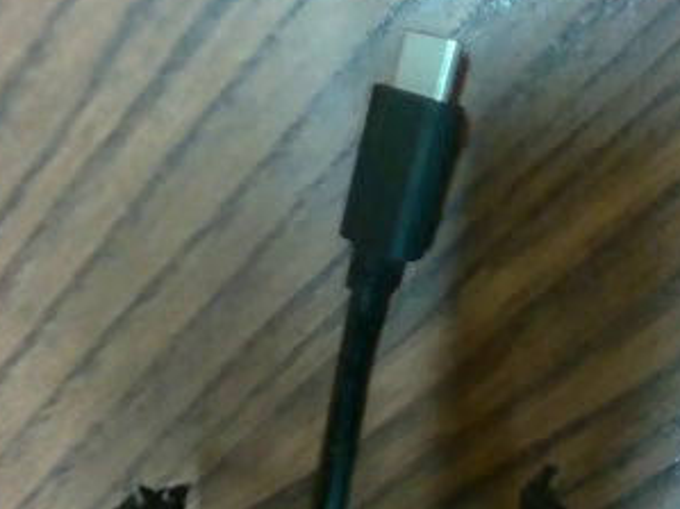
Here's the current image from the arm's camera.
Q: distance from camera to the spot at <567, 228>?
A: 3.8 in.
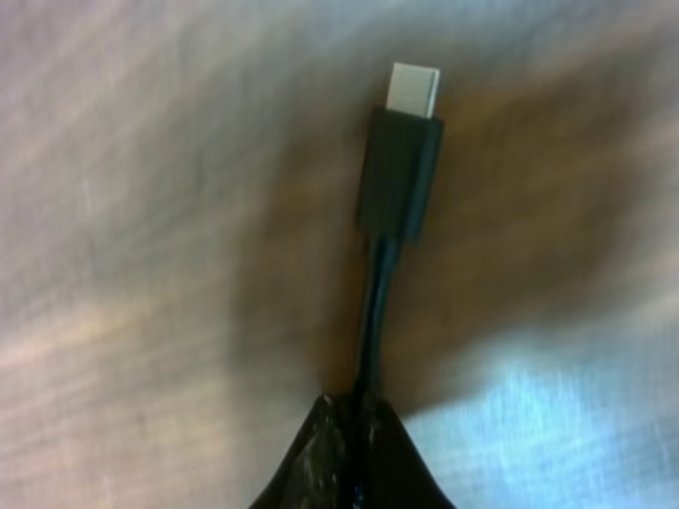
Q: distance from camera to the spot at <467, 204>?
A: 3.2 in.
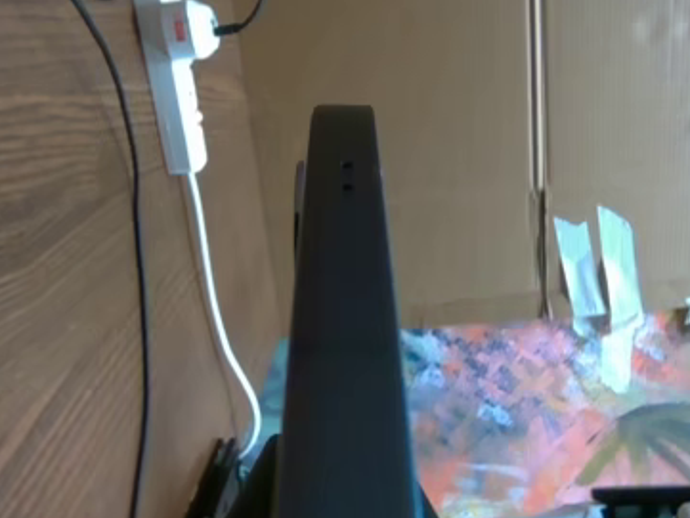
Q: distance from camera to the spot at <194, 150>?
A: 22.8 in.
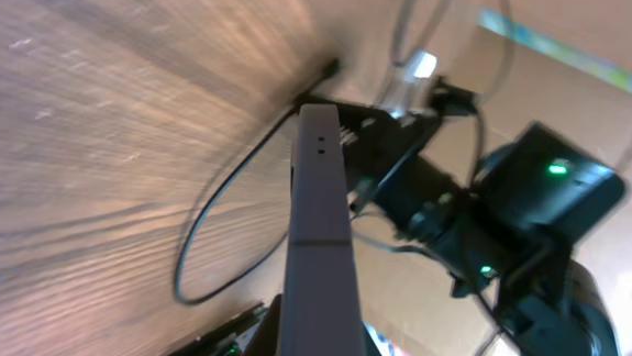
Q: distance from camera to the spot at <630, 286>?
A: 30.7 in.
